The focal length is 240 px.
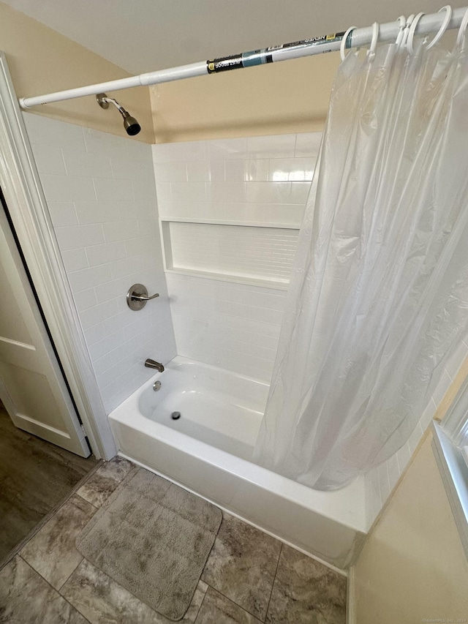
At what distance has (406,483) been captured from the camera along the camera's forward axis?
70 cm

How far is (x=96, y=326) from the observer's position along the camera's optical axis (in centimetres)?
125

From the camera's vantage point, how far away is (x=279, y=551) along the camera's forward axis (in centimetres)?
112

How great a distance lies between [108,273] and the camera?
126 centimetres

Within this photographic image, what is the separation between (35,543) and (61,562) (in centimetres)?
18

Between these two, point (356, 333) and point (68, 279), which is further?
point (68, 279)

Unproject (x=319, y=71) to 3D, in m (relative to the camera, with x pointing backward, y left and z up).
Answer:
(-1.05, -0.37, 1.04)

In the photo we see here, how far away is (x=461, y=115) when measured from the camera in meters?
0.56

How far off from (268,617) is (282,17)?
2234 millimetres

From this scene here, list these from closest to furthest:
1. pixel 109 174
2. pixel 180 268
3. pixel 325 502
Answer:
pixel 325 502 → pixel 109 174 → pixel 180 268

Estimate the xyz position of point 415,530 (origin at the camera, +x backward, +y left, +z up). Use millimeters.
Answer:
(-601, -451, -542)

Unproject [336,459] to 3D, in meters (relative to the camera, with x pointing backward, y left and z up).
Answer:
(-0.98, -0.41, -0.59)

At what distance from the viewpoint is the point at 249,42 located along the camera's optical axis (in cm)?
99

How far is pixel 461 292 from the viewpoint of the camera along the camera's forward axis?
62cm

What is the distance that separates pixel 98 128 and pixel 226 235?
785mm

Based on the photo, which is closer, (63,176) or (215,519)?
(63,176)

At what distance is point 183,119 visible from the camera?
4.32 feet

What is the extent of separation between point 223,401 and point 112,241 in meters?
1.31

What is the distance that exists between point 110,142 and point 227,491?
1.77 m

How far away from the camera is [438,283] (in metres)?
0.65

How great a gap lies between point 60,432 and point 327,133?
78.1 inches

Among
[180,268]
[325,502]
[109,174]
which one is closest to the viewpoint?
[325,502]
